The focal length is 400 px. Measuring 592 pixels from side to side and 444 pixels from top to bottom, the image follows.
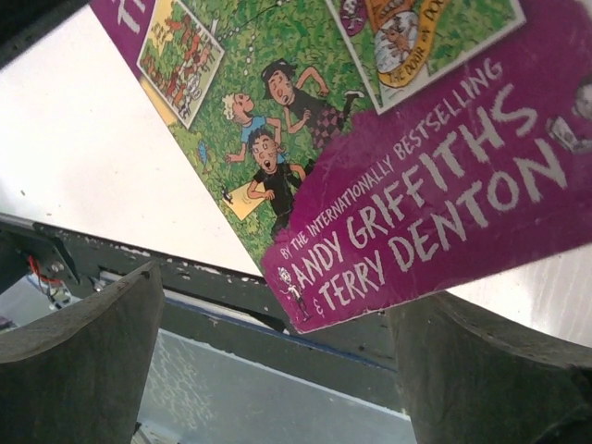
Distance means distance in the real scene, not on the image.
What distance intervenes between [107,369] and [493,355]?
0.085m

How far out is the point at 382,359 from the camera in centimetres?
31.0

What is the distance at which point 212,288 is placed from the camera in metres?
0.357

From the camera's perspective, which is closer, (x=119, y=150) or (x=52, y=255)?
(x=119, y=150)

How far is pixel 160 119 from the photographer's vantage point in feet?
0.856

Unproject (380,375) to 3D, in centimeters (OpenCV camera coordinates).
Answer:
(6.7, 12.3, 32.2)

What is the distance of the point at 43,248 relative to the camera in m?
0.441

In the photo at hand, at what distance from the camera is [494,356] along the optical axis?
0.074 meters

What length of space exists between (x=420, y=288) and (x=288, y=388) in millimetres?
357

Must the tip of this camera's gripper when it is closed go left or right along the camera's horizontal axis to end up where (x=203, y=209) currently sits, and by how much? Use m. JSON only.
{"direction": "left", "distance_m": 0.061}

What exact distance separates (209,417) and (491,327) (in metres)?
0.566

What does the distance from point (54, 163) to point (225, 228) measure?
181mm

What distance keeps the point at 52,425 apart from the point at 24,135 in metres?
0.354

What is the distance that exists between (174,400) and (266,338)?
31.7 centimetres

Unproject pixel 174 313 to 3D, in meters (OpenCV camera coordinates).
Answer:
(-0.127, 0.095, 0.410)

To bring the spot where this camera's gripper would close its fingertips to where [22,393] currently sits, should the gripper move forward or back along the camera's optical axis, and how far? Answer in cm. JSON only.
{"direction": "back", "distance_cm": 8.7}

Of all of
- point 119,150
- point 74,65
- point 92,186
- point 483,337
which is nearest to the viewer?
point 483,337

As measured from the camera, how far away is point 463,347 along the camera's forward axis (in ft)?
0.282

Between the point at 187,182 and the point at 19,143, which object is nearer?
the point at 187,182

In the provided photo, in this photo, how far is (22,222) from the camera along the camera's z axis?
44.8 centimetres

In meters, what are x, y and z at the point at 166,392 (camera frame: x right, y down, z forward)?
(-0.194, 0.255, 0.583)

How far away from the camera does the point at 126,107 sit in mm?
268

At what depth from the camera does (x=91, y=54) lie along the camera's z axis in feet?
0.826

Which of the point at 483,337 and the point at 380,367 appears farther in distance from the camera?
the point at 380,367

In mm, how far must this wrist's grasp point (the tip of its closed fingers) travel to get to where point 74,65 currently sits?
221

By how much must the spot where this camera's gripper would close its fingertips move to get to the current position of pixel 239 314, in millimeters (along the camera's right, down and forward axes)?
(-44, 68, 215)

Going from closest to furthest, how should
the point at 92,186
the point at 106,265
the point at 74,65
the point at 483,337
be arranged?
the point at 483,337 → the point at 74,65 → the point at 92,186 → the point at 106,265
